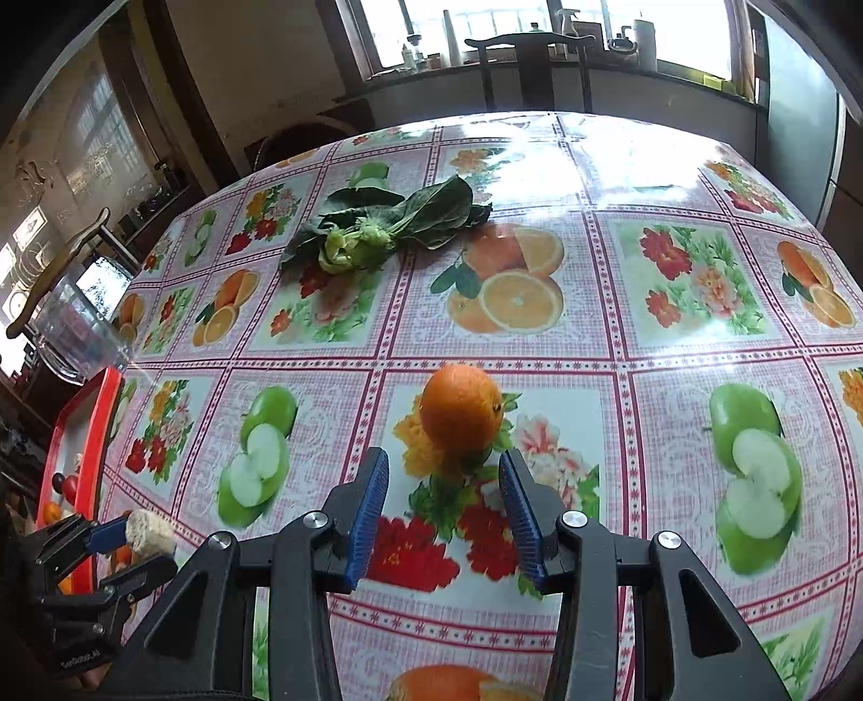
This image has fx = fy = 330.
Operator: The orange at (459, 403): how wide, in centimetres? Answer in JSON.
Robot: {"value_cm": 3.2}
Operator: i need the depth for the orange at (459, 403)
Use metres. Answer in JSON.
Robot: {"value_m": 0.119}
